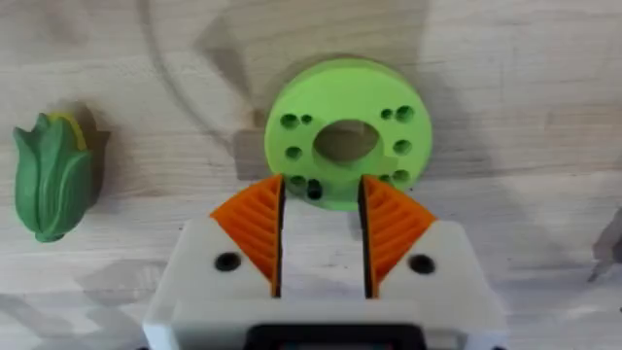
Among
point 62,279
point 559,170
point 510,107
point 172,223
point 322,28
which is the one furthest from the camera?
point 62,279

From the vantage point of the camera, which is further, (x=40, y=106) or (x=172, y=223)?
(x=172, y=223)

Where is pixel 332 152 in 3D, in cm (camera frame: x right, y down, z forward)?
(1.0, -1.0, 21.2)

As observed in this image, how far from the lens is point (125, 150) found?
0.216 meters

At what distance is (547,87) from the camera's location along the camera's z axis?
0.189 meters

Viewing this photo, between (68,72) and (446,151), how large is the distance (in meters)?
0.215

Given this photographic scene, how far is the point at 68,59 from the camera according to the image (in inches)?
7.31

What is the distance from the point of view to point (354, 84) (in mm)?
169

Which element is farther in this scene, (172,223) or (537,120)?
(172,223)

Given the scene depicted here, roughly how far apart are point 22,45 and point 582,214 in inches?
13.67

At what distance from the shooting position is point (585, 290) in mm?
281

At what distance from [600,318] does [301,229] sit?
10.64 inches

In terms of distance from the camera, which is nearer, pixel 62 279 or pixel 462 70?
pixel 462 70

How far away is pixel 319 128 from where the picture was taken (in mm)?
182

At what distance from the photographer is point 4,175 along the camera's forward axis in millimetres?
228

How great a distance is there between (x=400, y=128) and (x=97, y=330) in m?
0.327

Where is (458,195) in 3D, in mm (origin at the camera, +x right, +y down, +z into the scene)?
(93, 17, 231)

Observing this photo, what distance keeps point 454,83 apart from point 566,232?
5.81 inches

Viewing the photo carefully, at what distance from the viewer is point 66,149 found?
188mm

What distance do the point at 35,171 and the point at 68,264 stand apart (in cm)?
12.2

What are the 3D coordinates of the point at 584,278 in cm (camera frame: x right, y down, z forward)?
(20.8, 8.4, 27.4)

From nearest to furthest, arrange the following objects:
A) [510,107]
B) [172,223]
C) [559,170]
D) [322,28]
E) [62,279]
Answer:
1. [322,28]
2. [510,107]
3. [559,170]
4. [172,223]
5. [62,279]

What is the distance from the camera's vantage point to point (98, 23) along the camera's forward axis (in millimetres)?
176
